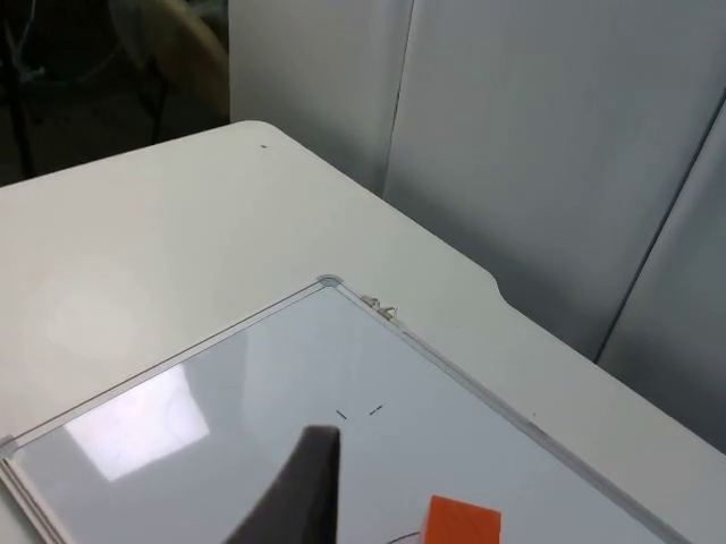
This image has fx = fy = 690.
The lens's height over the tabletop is fifty-one centimetres.
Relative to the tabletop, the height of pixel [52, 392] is zero centimetres.
